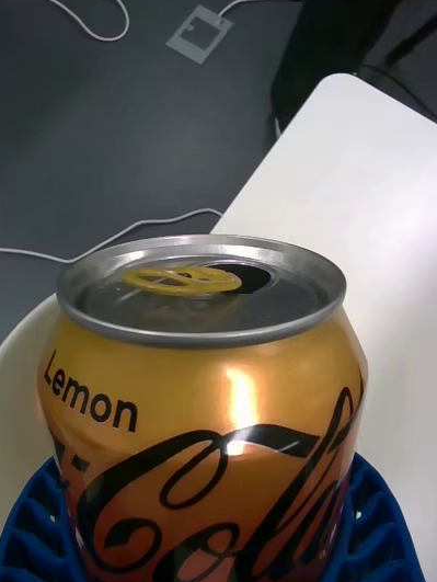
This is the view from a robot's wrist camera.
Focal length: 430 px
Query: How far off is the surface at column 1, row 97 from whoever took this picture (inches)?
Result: The surface at column 1, row 97 sits about 57 inches away.
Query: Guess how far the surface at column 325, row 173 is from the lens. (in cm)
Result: I'd estimate 57 centimetres.
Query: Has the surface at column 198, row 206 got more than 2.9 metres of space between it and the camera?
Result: No
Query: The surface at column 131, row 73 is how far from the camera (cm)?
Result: 151 centimetres or so.
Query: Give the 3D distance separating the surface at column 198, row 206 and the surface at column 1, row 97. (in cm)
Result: The distance is about 77 centimetres.
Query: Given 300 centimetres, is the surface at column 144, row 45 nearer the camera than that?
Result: Yes
